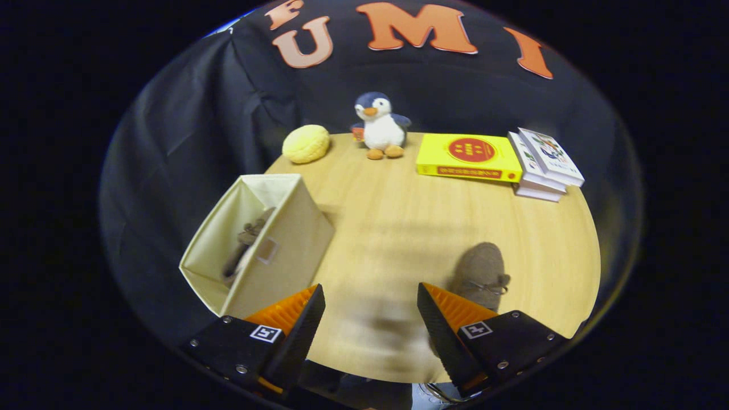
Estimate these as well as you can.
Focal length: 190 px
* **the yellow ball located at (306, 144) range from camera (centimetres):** 53.0
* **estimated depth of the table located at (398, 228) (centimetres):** 37.6
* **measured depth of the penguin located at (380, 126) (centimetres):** 46.8
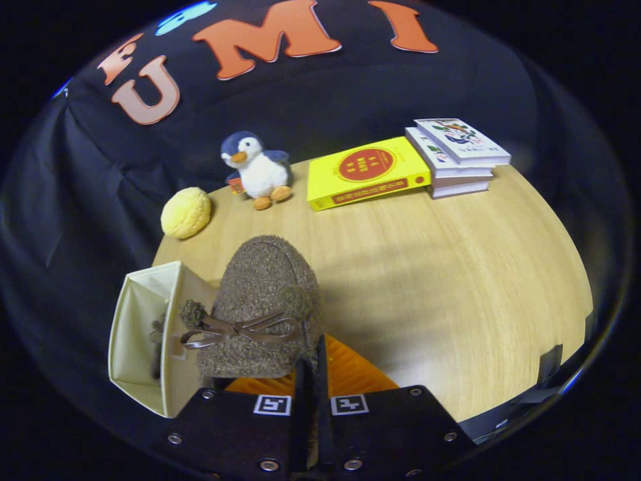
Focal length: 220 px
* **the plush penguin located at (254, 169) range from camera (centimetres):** 48.4
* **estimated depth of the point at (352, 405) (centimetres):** 5.9
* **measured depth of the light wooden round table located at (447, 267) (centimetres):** 32.6
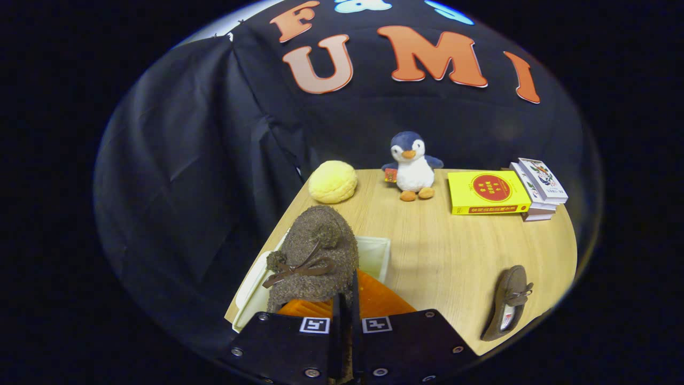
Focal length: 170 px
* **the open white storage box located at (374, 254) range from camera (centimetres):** 24.6
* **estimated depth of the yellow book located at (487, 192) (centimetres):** 39.2
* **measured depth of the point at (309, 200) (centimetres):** 64.2
